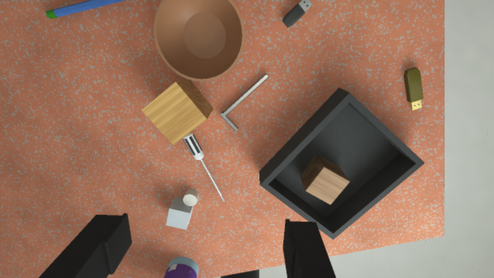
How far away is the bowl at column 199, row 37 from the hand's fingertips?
269 mm
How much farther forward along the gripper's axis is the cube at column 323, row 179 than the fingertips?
210 mm
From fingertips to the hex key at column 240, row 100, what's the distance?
249 mm
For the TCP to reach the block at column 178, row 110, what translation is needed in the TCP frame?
66 mm to the left, 3 mm up and 202 mm forward
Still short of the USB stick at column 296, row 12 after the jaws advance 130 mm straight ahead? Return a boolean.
true
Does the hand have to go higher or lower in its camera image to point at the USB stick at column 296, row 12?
up
